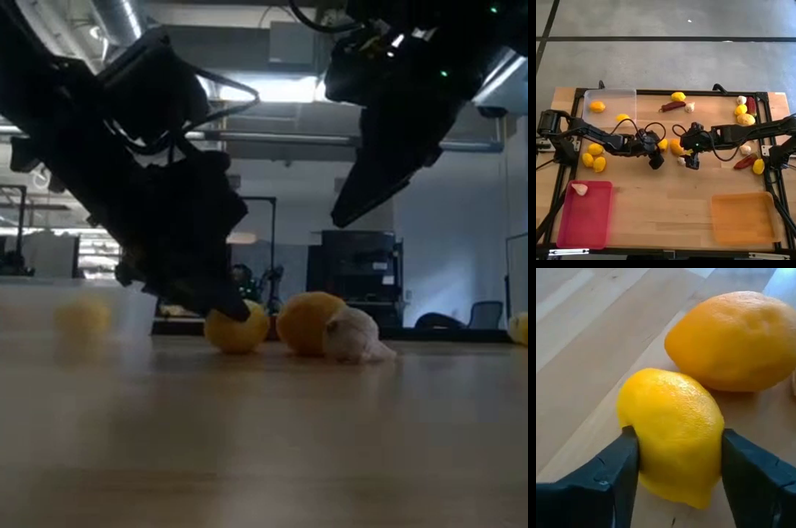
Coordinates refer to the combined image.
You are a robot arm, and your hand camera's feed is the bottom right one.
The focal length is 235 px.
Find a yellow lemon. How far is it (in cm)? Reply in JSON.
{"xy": [674, 434], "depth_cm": 9.4}
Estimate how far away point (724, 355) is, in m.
0.117
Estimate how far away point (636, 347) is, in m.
0.167
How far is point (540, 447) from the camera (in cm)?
13.1
